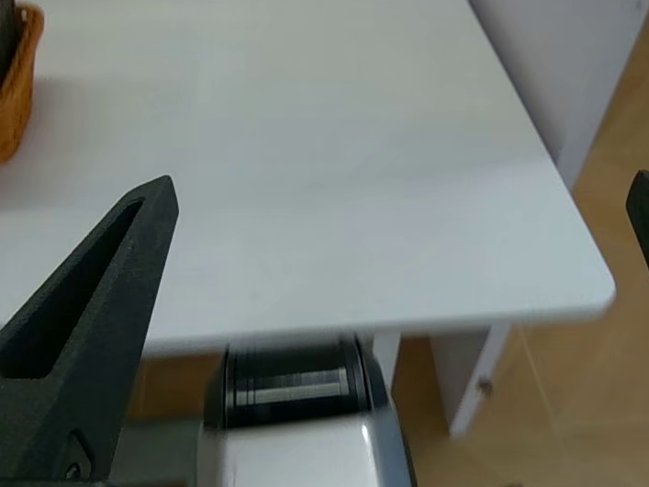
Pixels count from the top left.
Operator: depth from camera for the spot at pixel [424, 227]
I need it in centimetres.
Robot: 55.4 cm
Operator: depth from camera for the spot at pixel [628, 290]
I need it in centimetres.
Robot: 142.0 cm
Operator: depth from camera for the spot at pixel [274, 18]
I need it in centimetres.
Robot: 81.2 cm
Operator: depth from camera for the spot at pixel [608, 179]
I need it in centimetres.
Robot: 169.7 cm
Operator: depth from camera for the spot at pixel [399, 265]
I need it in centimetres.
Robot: 52.3 cm
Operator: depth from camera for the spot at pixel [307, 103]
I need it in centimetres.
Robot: 67.9 cm
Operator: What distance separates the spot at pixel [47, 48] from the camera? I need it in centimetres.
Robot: 74.7 cm
